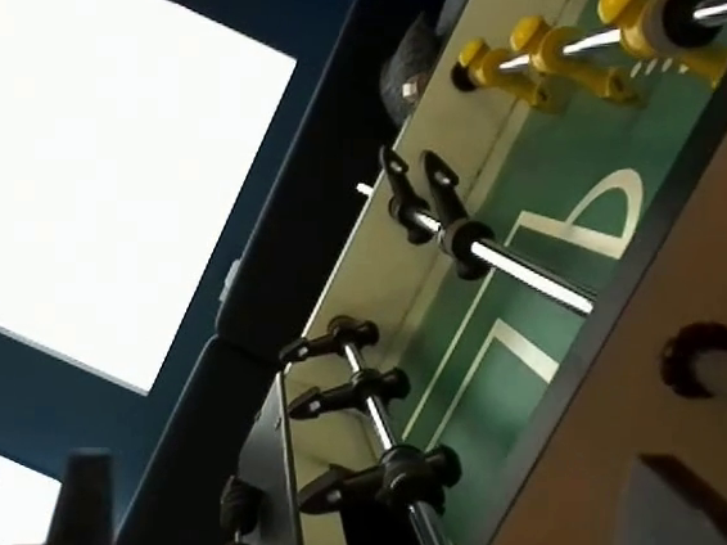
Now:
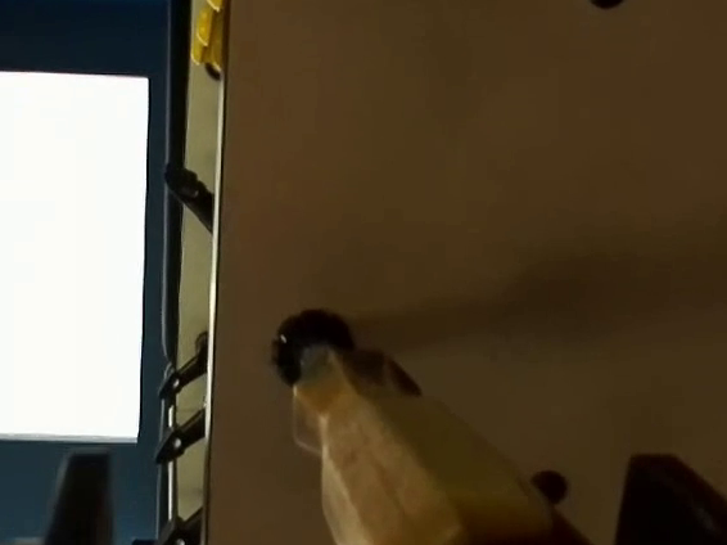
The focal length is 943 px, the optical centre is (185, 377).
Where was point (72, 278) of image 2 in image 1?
[150, 219]
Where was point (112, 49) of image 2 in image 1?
[278, 20]
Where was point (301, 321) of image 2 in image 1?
[706, 330]
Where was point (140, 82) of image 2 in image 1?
[289, 62]
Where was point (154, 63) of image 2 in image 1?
[313, 50]
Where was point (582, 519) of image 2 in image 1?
out of view
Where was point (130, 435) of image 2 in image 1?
[144, 383]
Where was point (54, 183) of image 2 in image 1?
[170, 124]
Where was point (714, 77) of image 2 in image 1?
out of view
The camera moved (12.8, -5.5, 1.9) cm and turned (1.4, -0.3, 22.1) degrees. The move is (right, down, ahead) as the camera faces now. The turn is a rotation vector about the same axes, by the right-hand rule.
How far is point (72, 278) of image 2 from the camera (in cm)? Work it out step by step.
Match in image 1: (150, 219)
Lens distortion: small
Without the rotation = (150, 219) rotated by (-1.4, 0.3, -22.1) degrees = (103, 266)
Parallax in x = 103 - 72 = 31 px
Pixels from centre = 103 - 185 = -82 px
Depth = (focal length × move right - pixels from centre × move ahead) / parallax = (943 × 12.8 - (-82) × 1.9) / 31 = (12070.4 - (-155.8)) / 31 = 12226.2 / 31 = 394.4 cm
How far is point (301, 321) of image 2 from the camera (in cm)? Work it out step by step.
Match in image 1: (706, 330)
Lens distortion: small
Without the rotation = (706, 330) rotated by (-1.4, 0.3, -22.1) degrees = (659, 159)
Parallax in x = 659 - 301 = 358 px
Pixels from centre = 659 - 185 = 474 px
Depth = (focal length × move right - pixels from centre × move ahead) / parallax = (943 × 12.8 - 474 × 1.9) / 358 = (12070.4 - 900.6) / 358 = 11169.8 / 358 = 31.2 cm
